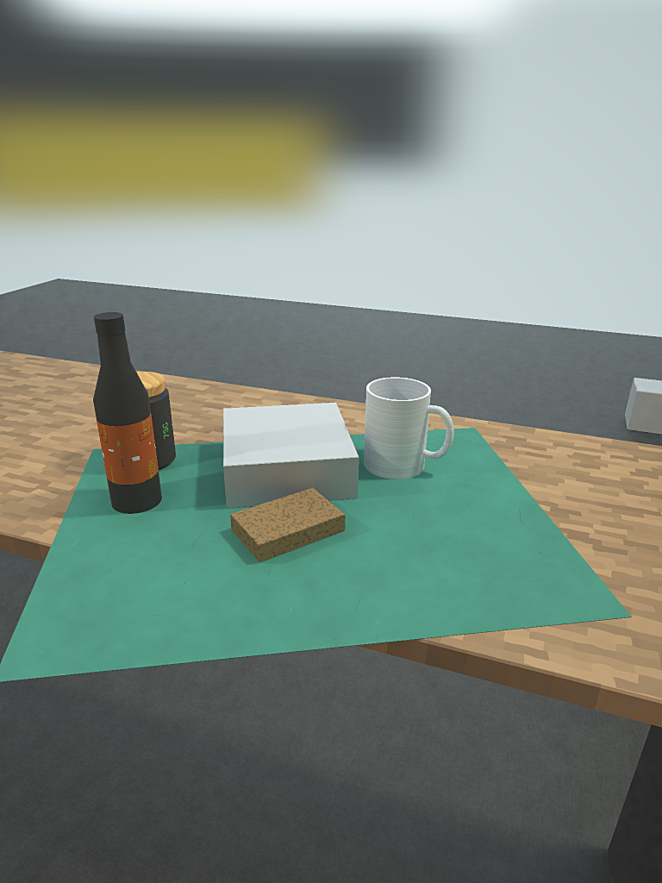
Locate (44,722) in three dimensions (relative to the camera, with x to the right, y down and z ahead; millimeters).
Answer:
(-731, 716, 1577)

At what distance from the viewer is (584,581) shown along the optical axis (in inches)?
24.85

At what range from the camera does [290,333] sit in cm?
465.6

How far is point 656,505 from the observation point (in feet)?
2.504

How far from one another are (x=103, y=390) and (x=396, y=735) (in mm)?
1252

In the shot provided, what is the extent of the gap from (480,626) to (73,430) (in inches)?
26.43

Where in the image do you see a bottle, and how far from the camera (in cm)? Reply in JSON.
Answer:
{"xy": [124, 422], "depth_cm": 68.4}

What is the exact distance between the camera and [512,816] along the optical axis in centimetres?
137.0

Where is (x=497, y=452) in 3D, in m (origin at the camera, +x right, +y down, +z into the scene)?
(0.240, 0.015, 0.888)

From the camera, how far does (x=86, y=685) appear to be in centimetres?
168.4

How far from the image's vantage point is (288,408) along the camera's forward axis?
2.865 feet

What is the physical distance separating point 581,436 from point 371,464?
1.135ft

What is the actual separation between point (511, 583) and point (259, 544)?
262 mm

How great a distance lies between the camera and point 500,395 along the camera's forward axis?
3.582m

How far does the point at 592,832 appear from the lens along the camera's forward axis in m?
1.339

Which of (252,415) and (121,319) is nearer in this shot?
(121,319)

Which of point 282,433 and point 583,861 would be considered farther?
point 583,861

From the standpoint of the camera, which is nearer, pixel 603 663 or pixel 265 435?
pixel 603 663

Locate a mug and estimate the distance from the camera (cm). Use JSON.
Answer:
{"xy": [400, 428], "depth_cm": 78.2}
